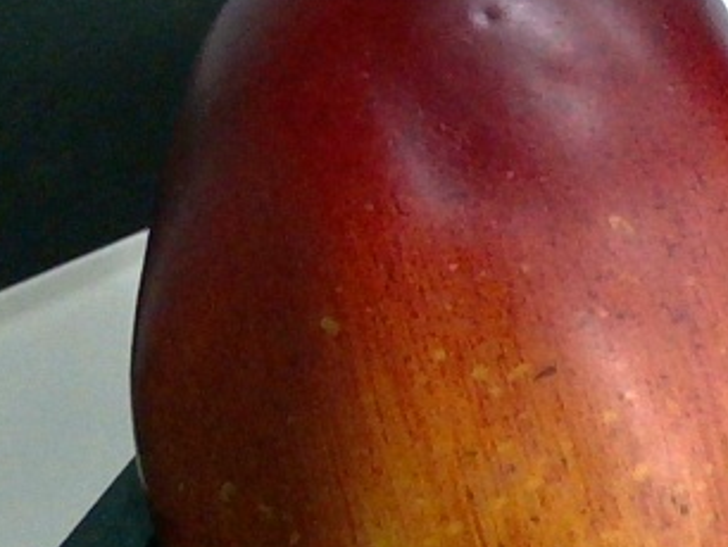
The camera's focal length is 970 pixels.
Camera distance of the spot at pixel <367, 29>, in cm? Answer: ~7.2 centimetres
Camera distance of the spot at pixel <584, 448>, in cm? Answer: ~6.2 centimetres
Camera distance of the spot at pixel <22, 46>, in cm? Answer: ~44.8 centimetres
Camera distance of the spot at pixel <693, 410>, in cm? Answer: ~6.2 centimetres
